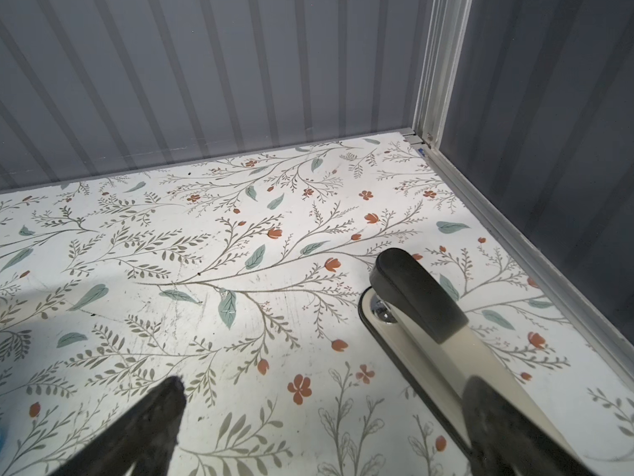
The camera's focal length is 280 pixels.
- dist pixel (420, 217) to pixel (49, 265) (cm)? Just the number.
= 38.6
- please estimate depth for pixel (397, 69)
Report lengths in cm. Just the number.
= 42.4
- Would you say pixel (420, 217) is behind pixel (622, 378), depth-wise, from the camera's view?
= Yes.
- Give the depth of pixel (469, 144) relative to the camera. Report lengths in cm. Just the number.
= 40.2
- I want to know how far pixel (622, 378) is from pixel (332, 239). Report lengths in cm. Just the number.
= 23.2
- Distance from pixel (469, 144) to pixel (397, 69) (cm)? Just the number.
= 15.3
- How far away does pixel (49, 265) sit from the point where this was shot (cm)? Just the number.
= 29.2
